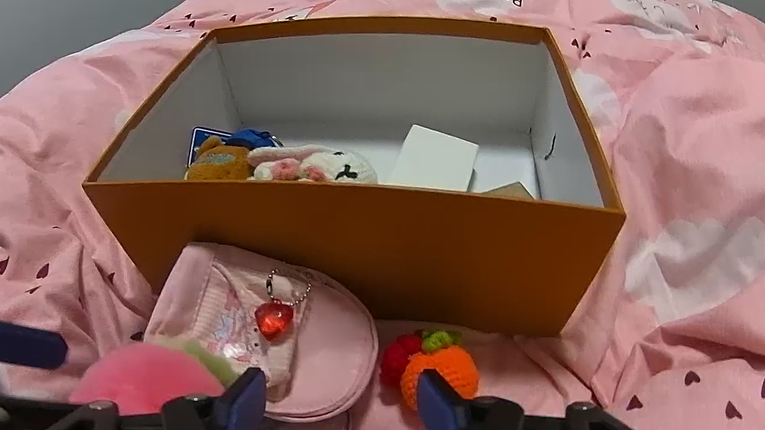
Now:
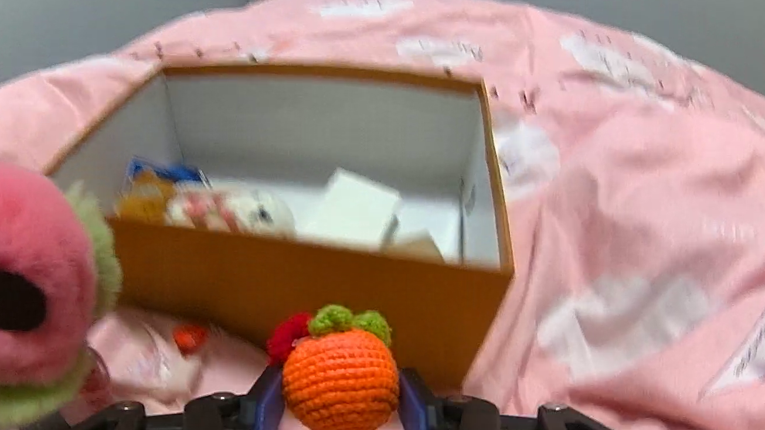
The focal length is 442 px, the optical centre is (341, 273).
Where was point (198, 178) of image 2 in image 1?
[271, 142]
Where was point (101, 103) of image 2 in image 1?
[146, 77]
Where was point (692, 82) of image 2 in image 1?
[724, 25]
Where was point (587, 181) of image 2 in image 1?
[654, 127]
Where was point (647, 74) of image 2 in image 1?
[683, 17]
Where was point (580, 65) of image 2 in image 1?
[619, 11]
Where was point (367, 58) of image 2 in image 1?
[410, 12]
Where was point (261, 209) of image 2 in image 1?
[346, 167]
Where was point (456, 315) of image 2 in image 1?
[566, 261]
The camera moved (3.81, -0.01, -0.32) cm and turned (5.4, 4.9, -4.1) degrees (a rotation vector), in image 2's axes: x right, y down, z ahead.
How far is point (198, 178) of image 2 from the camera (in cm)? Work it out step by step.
Same point in image 1: (271, 142)
Lens distortion: too large to triangulate
Depth ≈ 34.1 cm
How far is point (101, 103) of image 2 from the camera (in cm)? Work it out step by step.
Same point in image 1: (146, 77)
Lens distortion: too large to triangulate
Depth ≈ 44.3 cm
